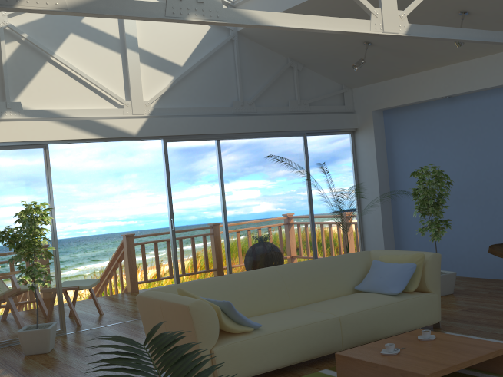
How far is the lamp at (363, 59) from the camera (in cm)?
789.3
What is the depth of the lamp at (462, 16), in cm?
676.7
